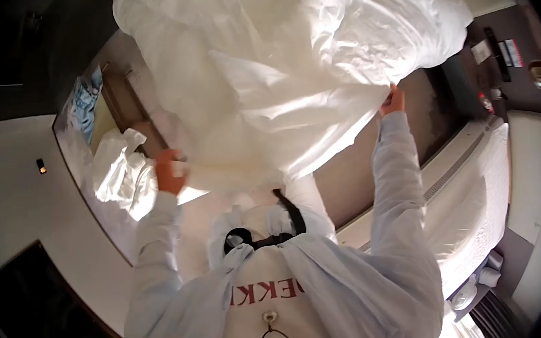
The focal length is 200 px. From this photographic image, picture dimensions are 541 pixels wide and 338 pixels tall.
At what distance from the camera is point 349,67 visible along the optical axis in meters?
0.63

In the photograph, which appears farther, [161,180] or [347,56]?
[347,56]

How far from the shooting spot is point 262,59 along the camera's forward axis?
19.52 inches

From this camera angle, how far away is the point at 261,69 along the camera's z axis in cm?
46.3

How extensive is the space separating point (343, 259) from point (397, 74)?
803 mm

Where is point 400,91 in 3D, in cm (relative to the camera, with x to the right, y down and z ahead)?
(33.1, -19.4, 41.2)

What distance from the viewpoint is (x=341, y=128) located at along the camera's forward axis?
483 mm

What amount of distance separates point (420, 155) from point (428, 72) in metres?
0.76

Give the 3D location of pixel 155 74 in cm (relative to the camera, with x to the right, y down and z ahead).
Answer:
(-46.7, -39.1, 67.2)

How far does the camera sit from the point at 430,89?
3.954 ft

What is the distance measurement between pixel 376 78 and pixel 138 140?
3.972 feet

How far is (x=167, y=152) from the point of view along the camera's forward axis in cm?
51.3

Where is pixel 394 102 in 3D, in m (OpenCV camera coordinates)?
(0.312, -0.165, 0.420)

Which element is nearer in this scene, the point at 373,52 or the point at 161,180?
the point at 161,180

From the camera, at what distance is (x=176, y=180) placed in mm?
470

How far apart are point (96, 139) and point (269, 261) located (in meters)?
1.29

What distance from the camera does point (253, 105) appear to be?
1.733 feet

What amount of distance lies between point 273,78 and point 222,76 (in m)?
0.15

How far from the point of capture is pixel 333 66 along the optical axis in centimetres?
63.1

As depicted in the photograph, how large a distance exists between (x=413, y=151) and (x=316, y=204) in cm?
37.5
